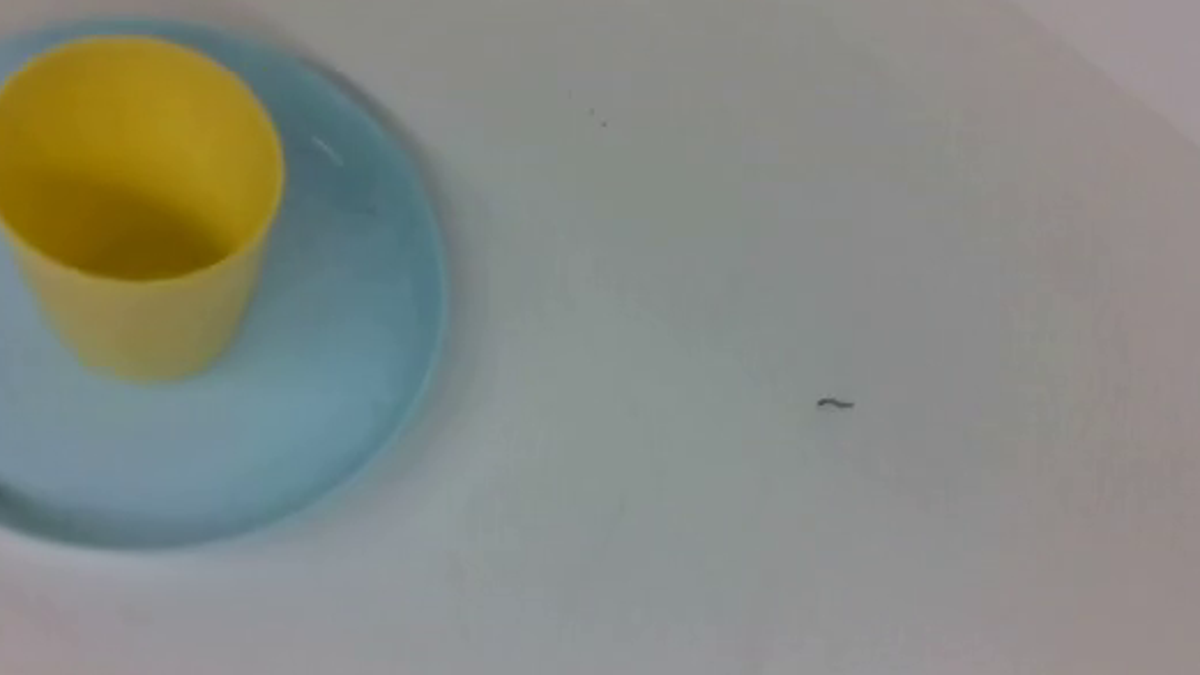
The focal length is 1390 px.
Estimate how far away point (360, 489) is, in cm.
44.0
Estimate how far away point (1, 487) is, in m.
0.423
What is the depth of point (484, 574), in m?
0.438
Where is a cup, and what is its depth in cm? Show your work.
Pixel: (130, 155)
Opposite edges: (68, 43), (224, 349)
Size in pixels = √((224 - 68)² + (349 - 43)²) = 343 px
Actual size ≈ 9.9 cm
Depth = focal length · actual size / size in pixels = 1390 · 9.9 / 343 = 40.1 cm
